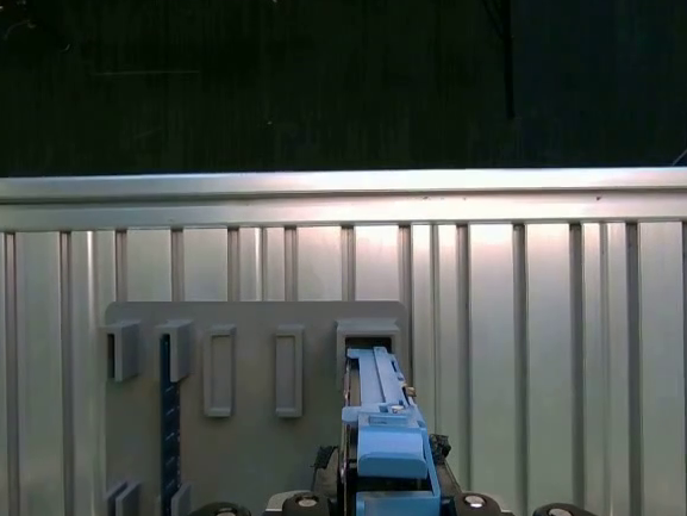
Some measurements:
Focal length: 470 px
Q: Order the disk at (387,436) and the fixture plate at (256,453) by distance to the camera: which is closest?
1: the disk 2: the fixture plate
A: 1
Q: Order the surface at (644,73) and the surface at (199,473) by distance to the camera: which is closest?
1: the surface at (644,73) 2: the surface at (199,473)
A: 2
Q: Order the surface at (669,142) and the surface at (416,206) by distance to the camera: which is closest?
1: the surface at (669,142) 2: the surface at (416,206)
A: 2
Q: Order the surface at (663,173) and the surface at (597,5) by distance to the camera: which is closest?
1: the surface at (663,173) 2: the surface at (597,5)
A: 1
